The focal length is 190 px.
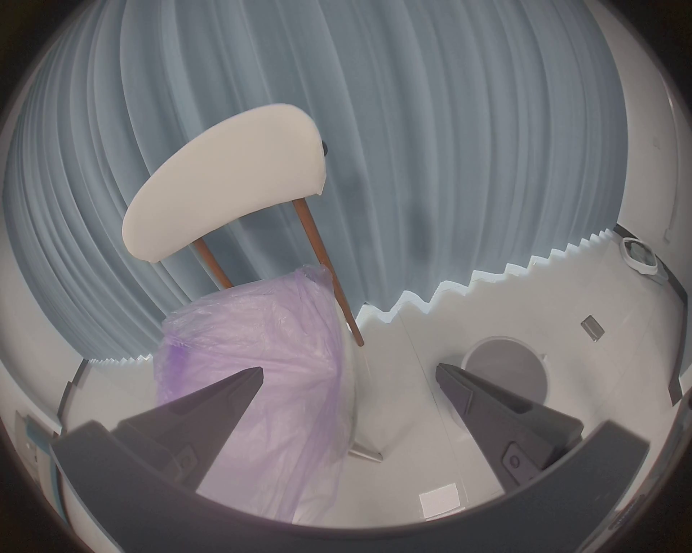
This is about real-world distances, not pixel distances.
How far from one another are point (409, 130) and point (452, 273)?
1.941ft

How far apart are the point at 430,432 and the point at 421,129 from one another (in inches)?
33.36

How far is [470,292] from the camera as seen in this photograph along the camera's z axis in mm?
809

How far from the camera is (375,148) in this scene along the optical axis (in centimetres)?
42.9

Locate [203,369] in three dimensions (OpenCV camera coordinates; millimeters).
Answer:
(-232, 152, 237)

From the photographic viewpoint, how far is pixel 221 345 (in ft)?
0.862

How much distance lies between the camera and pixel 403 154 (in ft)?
1.537

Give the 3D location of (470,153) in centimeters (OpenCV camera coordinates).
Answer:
(39.7, -39.2, 45.7)

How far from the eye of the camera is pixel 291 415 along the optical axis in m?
0.180

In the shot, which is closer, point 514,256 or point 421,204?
point 421,204

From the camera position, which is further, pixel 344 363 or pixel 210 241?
pixel 210 241

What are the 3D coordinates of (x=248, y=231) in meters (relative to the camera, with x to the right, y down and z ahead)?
(-0.290, -0.133, 0.506)

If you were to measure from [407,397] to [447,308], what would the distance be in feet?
1.436

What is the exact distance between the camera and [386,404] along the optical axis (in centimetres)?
52.5

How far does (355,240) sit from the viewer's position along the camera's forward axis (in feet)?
1.962

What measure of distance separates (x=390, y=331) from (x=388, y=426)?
37.2 centimetres

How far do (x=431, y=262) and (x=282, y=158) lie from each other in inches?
22.18

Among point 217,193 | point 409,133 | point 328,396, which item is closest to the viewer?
point 328,396

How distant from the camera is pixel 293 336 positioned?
25.7cm

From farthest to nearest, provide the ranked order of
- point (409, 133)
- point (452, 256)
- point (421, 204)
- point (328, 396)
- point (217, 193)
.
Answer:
point (452, 256)
point (421, 204)
point (409, 133)
point (217, 193)
point (328, 396)

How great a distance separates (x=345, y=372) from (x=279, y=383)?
8.7 cm

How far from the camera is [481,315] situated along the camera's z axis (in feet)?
2.284

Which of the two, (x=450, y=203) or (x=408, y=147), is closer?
(x=408, y=147)
